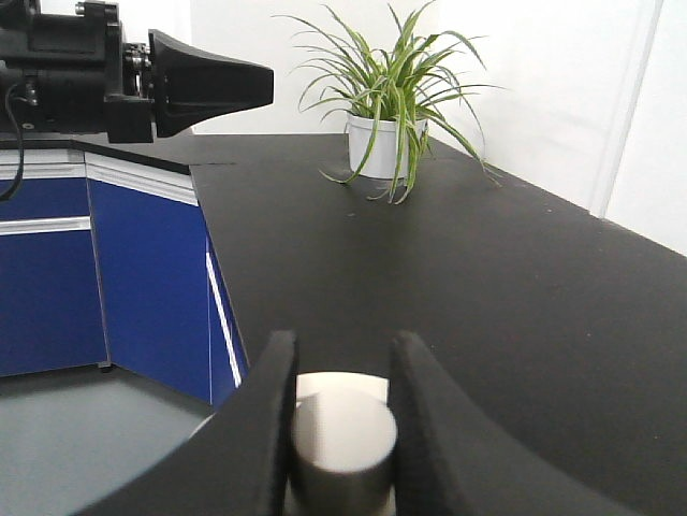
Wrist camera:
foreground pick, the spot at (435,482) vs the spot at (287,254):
The spot at (435,482).
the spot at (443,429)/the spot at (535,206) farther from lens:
The spot at (535,206).
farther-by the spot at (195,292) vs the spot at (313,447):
1.24 m.
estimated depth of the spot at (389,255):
0.80 m.
